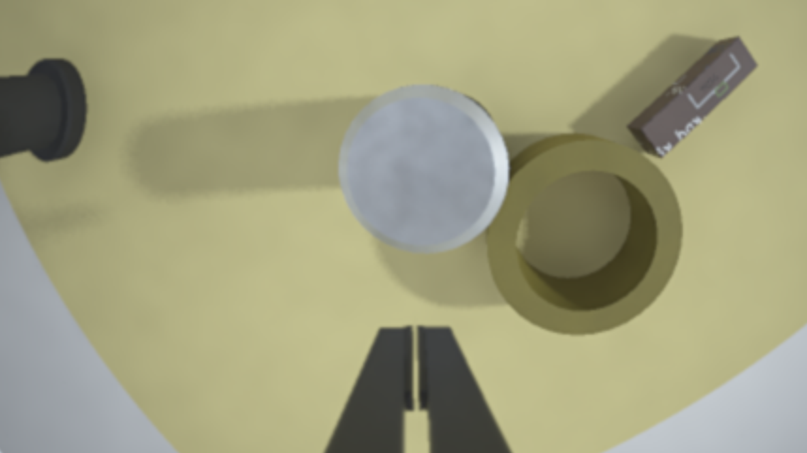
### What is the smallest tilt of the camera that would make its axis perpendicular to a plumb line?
71 degrees

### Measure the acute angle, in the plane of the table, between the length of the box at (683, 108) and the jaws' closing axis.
43 degrees

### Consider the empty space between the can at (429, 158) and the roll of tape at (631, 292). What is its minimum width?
0.4 in

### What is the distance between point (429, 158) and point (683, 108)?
6.6 in

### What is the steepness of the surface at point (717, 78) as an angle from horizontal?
0 degrees

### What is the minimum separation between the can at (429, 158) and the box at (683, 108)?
3.1 in

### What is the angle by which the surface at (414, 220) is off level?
0 degrees

